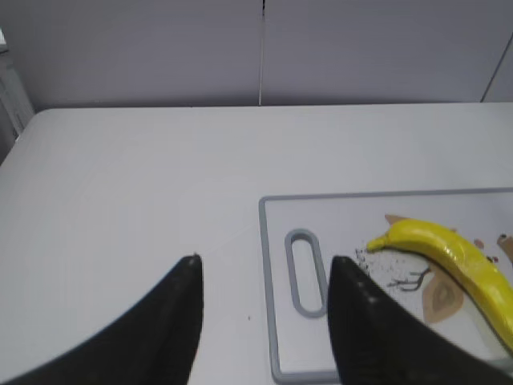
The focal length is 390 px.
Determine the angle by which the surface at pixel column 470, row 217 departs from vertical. 89 deg
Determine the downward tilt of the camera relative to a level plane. 45 deg
